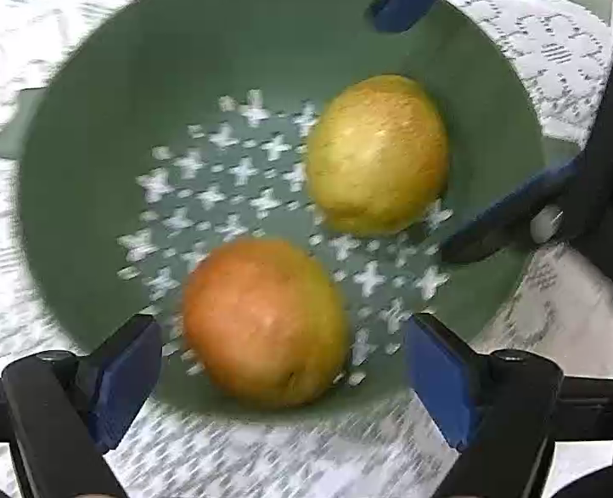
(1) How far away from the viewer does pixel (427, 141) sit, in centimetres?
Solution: 24.7
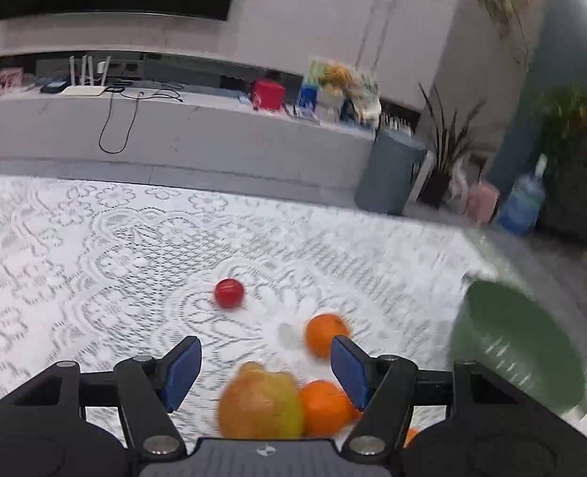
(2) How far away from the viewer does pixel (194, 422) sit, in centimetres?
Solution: 24.1
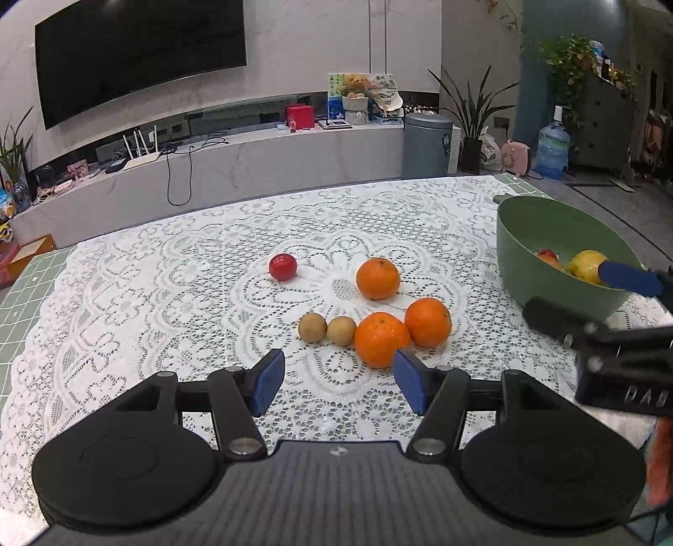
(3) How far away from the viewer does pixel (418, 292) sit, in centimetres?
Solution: 33.4
